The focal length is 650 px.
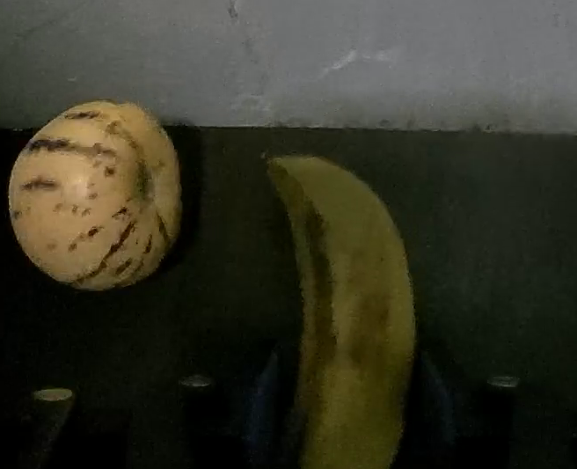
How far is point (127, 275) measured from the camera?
197mm

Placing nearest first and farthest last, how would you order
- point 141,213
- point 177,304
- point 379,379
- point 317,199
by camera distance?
1. point 379,379
2. point 317,199
3. point 141,213
4. point 177,304

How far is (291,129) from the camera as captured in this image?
0.793ft

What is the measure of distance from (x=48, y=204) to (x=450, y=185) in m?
0.130

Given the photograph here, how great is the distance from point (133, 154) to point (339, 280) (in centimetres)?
7.8

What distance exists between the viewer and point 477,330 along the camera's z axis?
0.194m

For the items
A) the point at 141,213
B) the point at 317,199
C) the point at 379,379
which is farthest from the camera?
the point at 141,213

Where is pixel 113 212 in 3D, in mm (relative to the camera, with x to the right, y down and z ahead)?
(-50, -6, 182)

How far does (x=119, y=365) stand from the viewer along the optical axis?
214 mm

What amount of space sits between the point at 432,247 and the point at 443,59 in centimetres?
6.2

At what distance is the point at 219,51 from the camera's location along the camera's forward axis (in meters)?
0.220

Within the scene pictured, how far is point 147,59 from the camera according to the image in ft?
0.754

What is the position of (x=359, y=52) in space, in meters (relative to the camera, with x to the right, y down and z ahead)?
(0.023, -0.060, 0.209)

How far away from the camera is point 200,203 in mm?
236

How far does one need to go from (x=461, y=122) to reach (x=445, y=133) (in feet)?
0.039

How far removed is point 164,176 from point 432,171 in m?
0.090

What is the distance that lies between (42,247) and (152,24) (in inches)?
3.30

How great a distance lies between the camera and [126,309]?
224 mm

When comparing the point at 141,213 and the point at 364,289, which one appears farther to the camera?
the point at 141,213

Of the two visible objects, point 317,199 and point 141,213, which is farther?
point 141,213

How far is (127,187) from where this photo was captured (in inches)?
7.28

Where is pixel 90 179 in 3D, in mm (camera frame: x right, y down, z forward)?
(-56, -15, 179)

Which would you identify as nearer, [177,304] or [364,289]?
[364,289]
